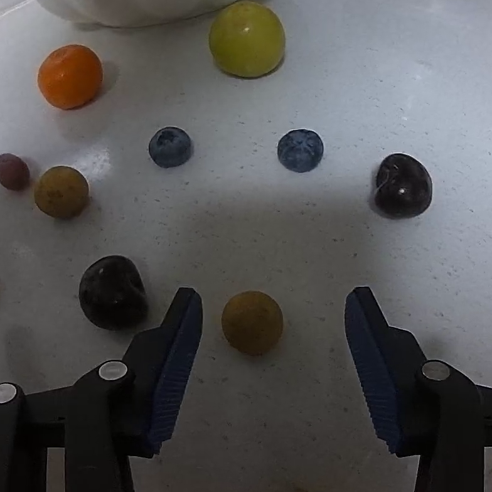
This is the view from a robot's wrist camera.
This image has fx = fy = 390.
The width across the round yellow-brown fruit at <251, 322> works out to 2 cm.
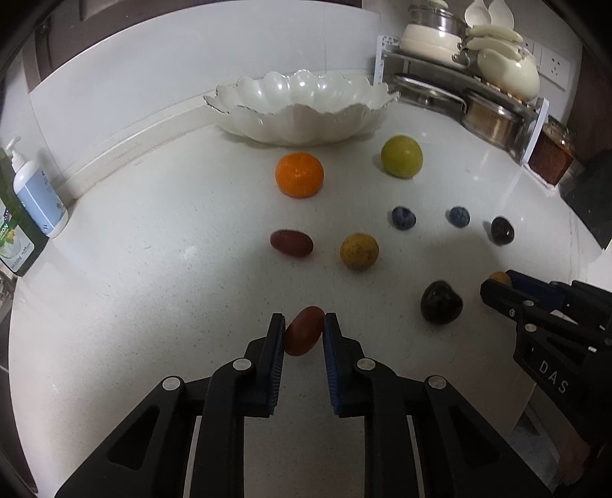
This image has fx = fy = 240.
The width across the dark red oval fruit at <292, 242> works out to 2 cm.
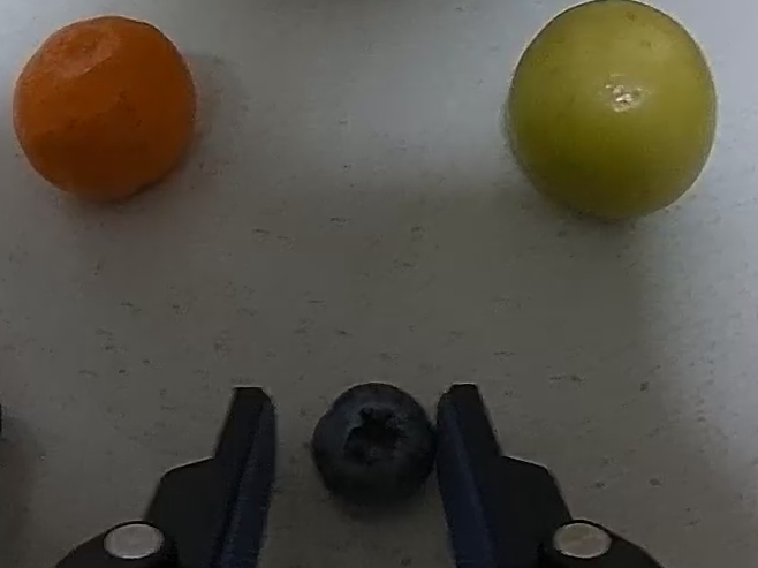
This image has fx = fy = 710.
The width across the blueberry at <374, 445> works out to 2 cm.
